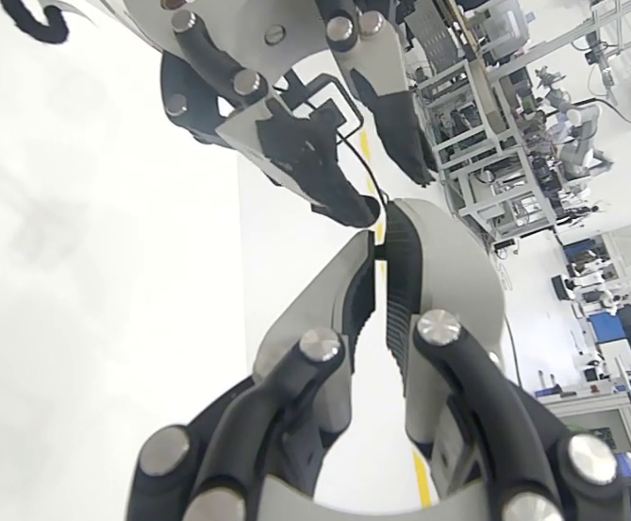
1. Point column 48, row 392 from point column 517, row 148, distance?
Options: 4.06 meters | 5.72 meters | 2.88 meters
4.06 meters
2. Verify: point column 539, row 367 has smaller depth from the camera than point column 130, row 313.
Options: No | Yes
No
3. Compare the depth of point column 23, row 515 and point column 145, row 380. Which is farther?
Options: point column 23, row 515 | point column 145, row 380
point column 145, row 380
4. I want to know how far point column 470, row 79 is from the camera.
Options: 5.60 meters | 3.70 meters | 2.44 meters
3.70 meters
